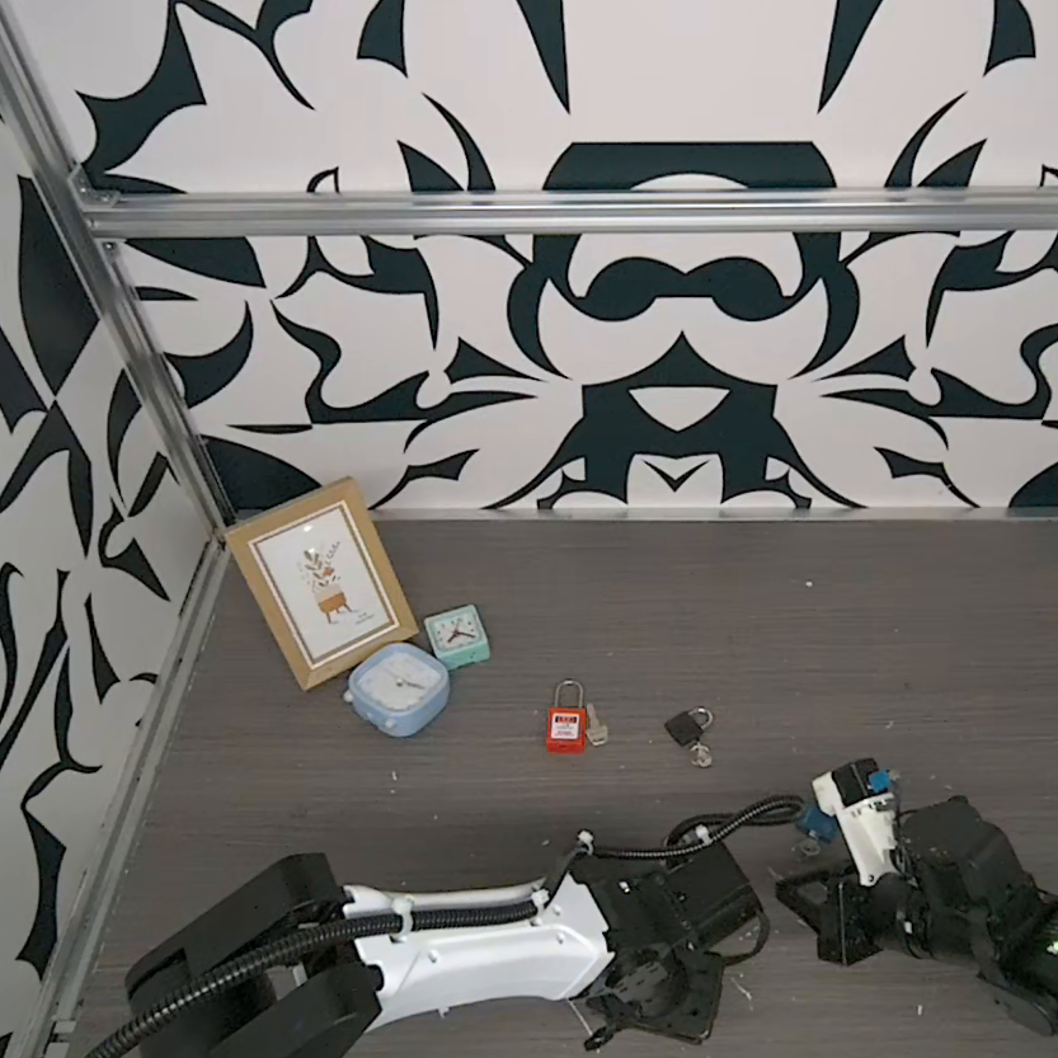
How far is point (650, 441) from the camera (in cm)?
119.2
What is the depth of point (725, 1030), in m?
0.83
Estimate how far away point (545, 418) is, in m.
1.18
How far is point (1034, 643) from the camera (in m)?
1.14
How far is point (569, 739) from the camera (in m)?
1.01
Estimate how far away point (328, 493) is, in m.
1.02
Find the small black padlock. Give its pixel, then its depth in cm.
(686, 727), 103.4 cm
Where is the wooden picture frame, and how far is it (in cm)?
(328, 588), 105.0 cm
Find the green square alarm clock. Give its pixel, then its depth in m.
(459, 636), 1.091 m
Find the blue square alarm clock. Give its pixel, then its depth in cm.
(400, 690), 102.5 cm
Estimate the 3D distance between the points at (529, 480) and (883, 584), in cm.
46.9
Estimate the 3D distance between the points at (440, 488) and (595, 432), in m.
0.22
